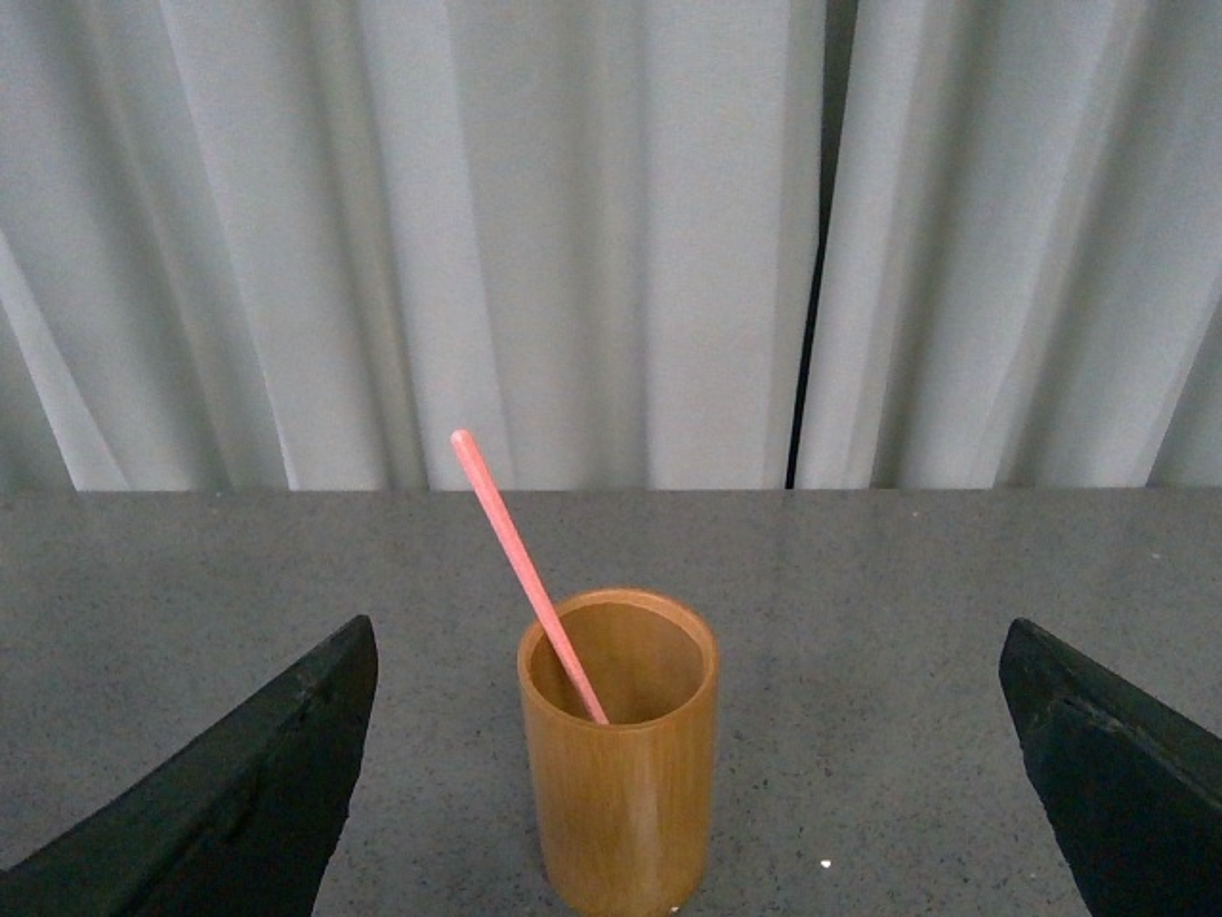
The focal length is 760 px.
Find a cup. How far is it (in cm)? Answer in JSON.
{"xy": [621, 788], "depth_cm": 29.1}
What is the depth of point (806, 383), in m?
0.65
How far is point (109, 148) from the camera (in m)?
0.55
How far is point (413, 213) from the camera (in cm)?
55.0
